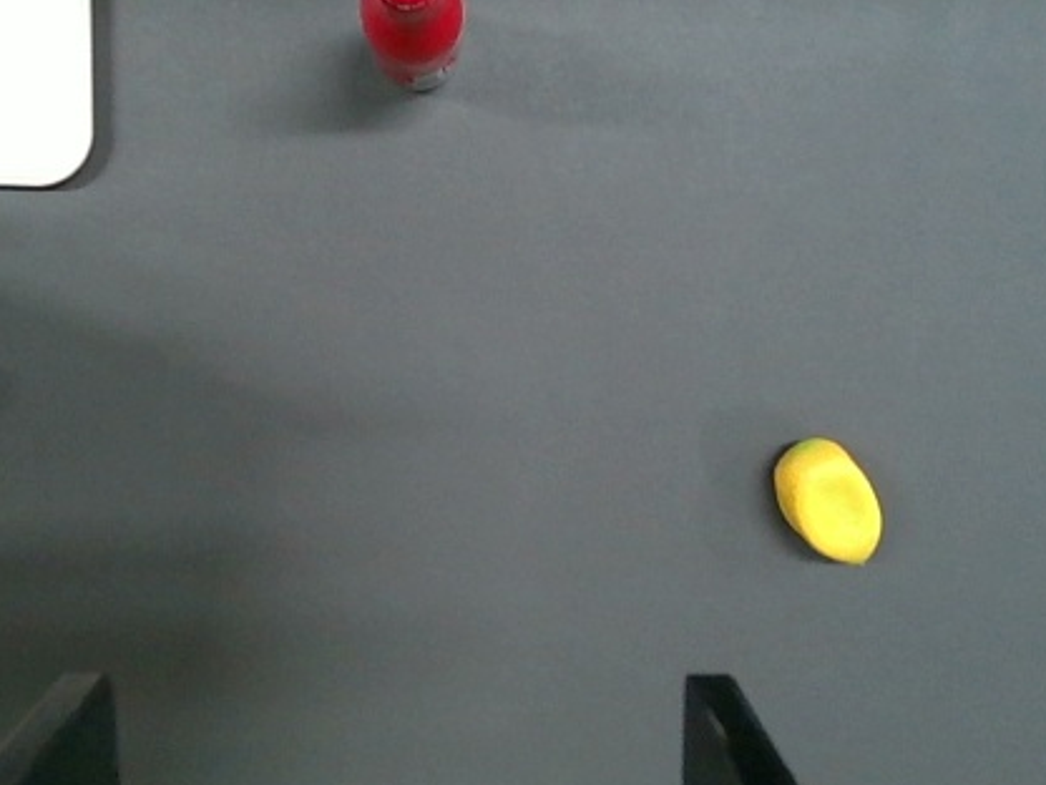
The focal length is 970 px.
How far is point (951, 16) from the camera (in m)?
0.602
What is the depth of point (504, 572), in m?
0.641
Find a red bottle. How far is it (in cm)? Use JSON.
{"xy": [413, 8], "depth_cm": 44.7}
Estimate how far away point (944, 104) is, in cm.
60.9
